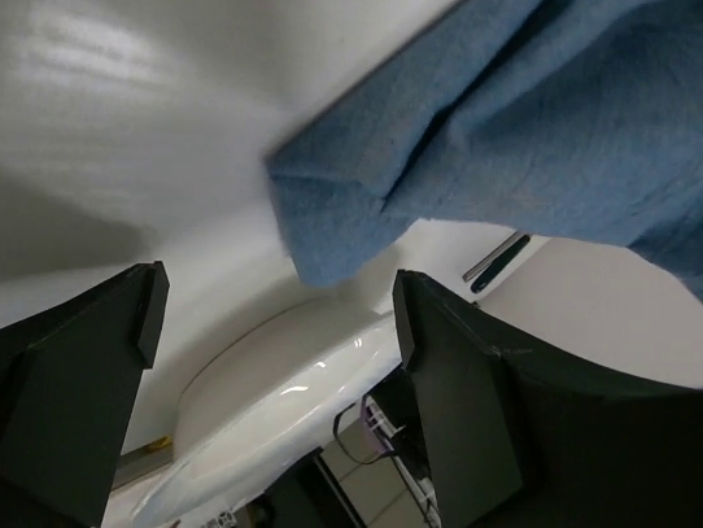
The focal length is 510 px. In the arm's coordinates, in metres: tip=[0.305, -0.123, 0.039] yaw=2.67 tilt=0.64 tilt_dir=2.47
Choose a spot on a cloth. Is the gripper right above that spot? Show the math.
Cloth: pixel (549, 112)
Going straight down, the gripper lands at: (229, 217)
Gap right in the picture ≈ 0.097 m
Gap up in the picture ≈ 0.019 m
Picture right, in the arm's axes = (cos(yaw), sin(yaw)) = (cos(2.67), sin(2.67)) = (-0.891, 0.454)
Picture up, in the arm's axes = (-sin(yaw), cos(yaw)) = (-0.454, -0.891)
Move = gap right * picture right + gap up * picture up = 0.097 * (-0.891, 0.454) + 0.019 * (-0.454, -0.891) = (-0.095, 0.027) m
Goal = tip + move = (0.305, -0.123) + (-0.095, 0.027) = (0.210, -0.096) m
Distance to move = sqrt((-0.095)^2 + 0.027^2) = 0.099 m
Lined up (within 0.02 m)? 0.099 >= 0.02, so no
